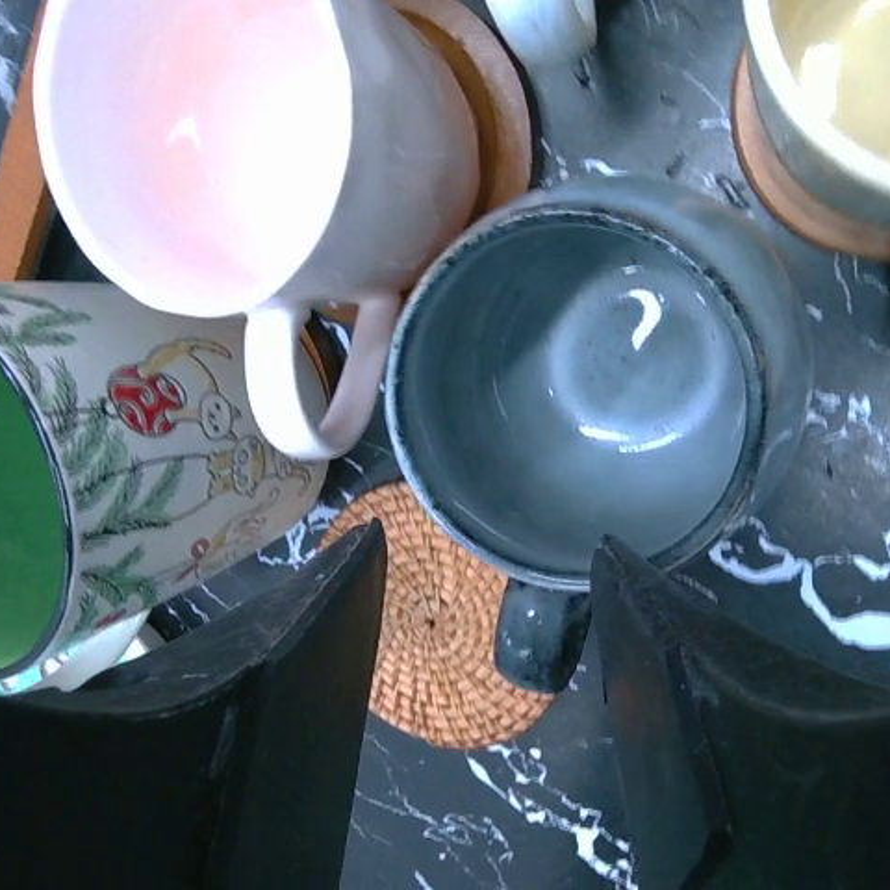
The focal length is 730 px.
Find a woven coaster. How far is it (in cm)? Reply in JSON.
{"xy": [440, 690], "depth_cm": 27.9}
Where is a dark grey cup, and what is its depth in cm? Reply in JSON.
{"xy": [601, 362], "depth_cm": 21.2}
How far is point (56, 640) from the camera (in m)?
0.175
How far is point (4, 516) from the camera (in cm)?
23.6
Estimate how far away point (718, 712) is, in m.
0.064
